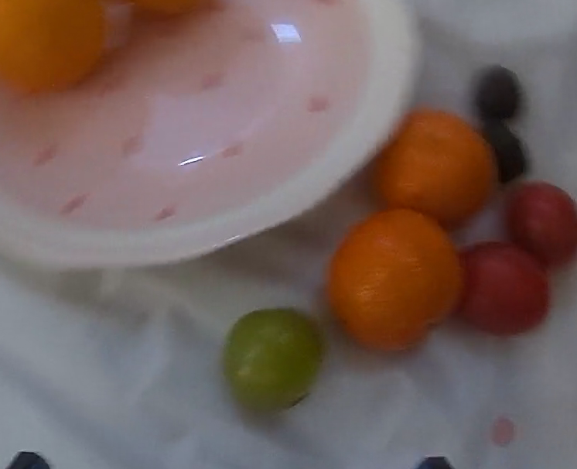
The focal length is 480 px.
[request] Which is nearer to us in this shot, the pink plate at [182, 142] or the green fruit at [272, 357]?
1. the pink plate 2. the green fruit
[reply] 2
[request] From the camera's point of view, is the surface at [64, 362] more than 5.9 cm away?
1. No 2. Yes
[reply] 2
